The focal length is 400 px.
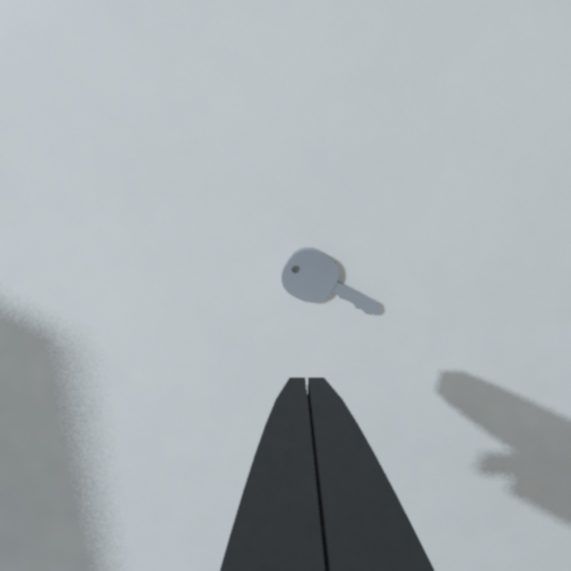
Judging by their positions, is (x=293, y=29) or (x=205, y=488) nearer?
(x=293, y=29)

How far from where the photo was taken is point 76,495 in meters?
0.248

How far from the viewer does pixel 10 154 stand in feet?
0.548

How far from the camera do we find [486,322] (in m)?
0.198

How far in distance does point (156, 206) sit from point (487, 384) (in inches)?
7.56

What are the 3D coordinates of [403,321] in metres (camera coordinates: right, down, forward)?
(0.059, 0.018, 0.198)

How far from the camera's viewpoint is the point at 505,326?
0.199 metres

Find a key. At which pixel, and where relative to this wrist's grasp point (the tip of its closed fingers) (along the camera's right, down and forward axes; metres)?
[320, 280], offset (0.010, -0.037, 0.056)

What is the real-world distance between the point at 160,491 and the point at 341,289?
17.4 cm

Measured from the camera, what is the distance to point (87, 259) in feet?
0.609

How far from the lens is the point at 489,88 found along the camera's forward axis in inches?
6.16

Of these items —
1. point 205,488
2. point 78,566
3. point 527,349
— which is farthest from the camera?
point 78,566

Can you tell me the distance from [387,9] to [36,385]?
0.243 m

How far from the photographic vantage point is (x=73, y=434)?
0.749 feet

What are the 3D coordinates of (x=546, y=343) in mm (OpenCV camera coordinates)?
(133, 29, 203)

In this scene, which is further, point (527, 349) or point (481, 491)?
point (481, 491)

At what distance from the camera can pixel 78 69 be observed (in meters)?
0.155

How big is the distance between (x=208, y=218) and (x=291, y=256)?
0.041 meters
